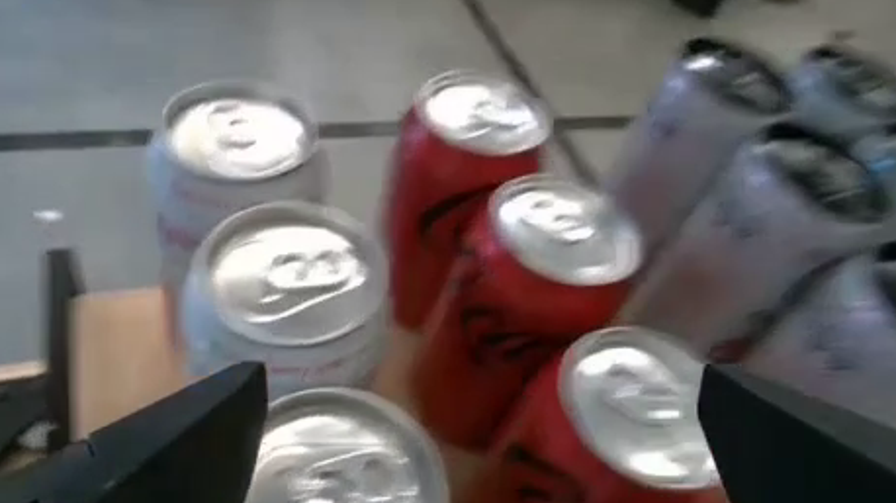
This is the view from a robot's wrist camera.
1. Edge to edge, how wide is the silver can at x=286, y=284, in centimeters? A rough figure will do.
6
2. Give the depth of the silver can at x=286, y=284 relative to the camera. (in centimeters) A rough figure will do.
19
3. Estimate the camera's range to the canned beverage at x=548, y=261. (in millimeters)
213
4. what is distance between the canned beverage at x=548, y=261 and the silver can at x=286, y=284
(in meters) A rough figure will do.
0.09
